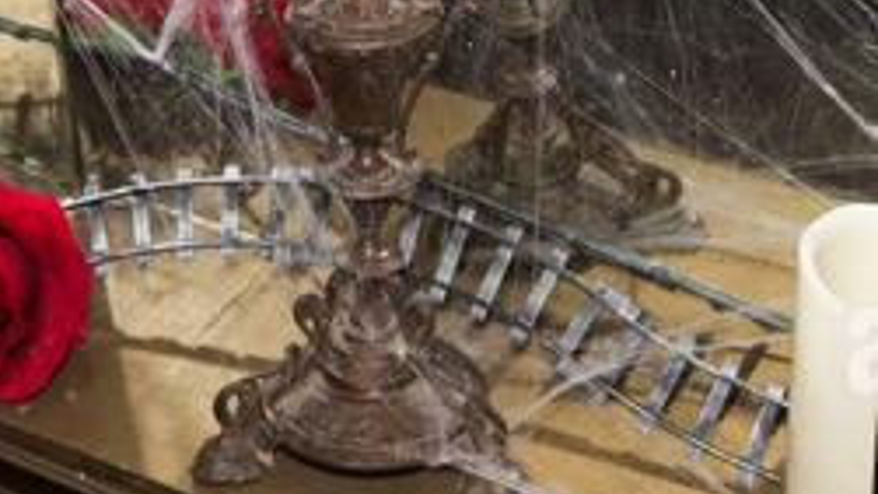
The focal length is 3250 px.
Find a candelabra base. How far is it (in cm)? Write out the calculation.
Position in the image: (365, 401)
Edge pixels: (229, 387), (498, 415)
Apparent span = sqrt((498 - 229)**2 + (415 - 387)**2) = 270 px
Actual span ~ 10.6 cm
Distance = focal length * actual span / apparent span = 3250 * 10.6 / 270 = 127.6 cm
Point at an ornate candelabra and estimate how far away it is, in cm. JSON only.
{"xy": [379, 5], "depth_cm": 120.4}
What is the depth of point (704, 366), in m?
1.231
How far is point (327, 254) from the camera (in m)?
1.316
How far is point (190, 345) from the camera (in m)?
1.322
